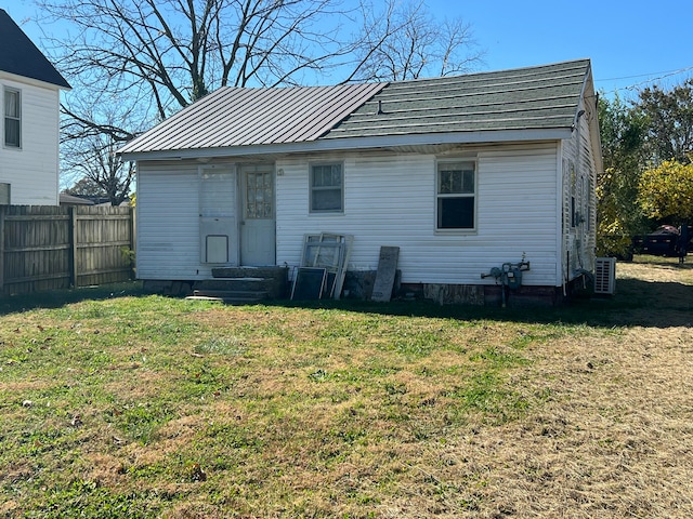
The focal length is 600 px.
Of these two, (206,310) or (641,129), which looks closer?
(206,310)

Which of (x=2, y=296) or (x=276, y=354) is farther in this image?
(x=2, y=296)

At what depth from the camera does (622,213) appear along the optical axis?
850 inches

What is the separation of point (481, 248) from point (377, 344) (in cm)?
398

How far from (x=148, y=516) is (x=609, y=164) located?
21907mm

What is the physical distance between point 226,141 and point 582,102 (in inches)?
269

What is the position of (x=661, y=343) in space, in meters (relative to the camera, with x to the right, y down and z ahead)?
(3.82, 1.02, 7.25)

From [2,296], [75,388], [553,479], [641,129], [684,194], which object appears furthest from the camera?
[684,194]

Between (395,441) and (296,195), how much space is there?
8.00 m

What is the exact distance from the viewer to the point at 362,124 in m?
11.2

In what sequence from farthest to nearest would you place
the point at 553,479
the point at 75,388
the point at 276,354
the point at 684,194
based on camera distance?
1. the point at 684,194
2. the point at 276,354
3. the point at 75,388
4. the point at 553,479

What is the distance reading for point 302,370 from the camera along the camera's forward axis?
583cm

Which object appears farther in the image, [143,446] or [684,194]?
[684,194]

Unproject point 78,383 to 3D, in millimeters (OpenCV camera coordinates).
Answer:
(-2392, 1107, 5324)

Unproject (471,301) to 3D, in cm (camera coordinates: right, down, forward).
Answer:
(217, 72, 1036)

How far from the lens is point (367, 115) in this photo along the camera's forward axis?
1174cm

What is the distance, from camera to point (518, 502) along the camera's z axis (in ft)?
10.7

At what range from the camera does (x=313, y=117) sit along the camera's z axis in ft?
39.9

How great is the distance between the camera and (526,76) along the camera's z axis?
12.0 m

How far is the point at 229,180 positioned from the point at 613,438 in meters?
9.44

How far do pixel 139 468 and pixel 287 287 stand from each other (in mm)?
8008

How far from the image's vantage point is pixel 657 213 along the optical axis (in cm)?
2612

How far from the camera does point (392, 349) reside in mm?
6770
